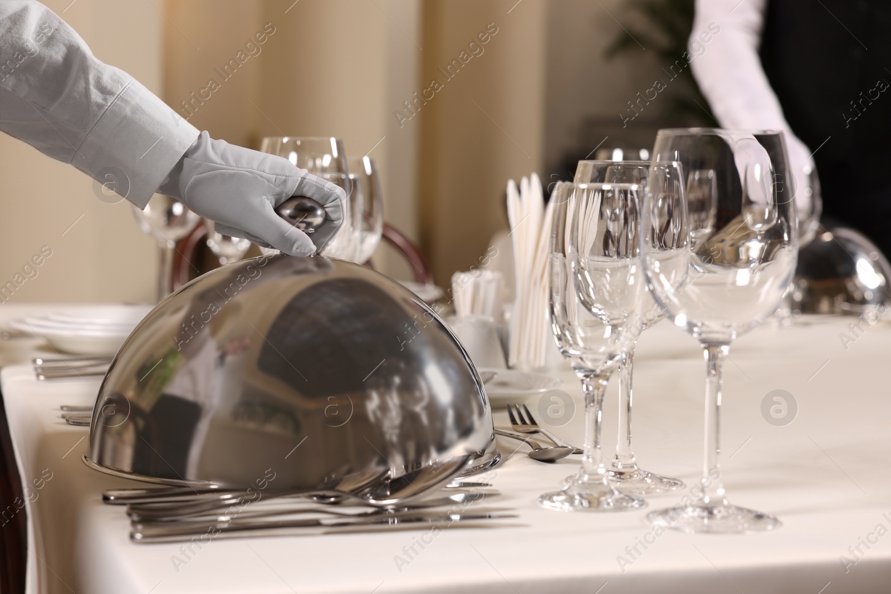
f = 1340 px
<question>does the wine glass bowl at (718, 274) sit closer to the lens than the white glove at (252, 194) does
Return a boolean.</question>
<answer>True</answer>
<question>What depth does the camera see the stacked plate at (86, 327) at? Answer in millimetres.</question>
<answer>Maybe 1266 mm.</answer>
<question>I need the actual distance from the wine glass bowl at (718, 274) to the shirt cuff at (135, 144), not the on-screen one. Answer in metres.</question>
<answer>It's about 0.441 m.</answer>
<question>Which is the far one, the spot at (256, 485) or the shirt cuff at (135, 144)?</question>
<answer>The shirt cuff at (135, 144) is further away.</answer>
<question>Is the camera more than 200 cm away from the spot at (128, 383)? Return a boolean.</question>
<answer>False</answer>
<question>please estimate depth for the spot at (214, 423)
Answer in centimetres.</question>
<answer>I'd estimate 76.5 cm.</answer>
